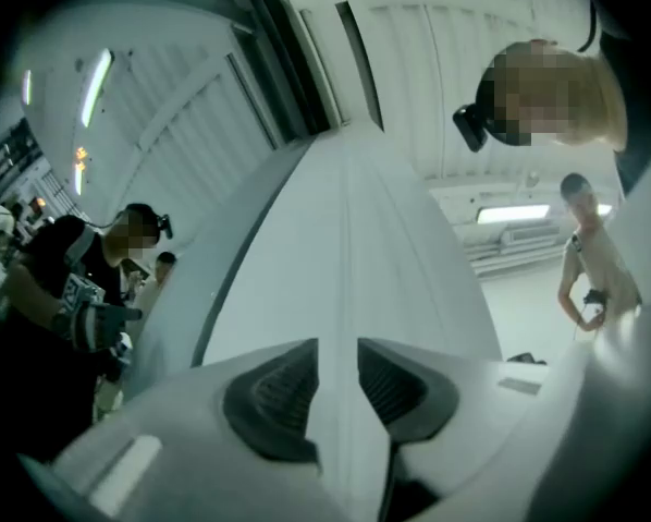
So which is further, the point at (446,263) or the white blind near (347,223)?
the white blind near (347,223)

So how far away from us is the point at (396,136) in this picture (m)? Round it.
1.05 meters

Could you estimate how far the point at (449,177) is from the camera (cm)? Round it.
122 centimeters

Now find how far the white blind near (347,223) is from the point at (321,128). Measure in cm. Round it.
96 centimeters

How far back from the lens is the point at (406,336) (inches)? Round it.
6 inches

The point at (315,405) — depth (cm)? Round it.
12 centimeters

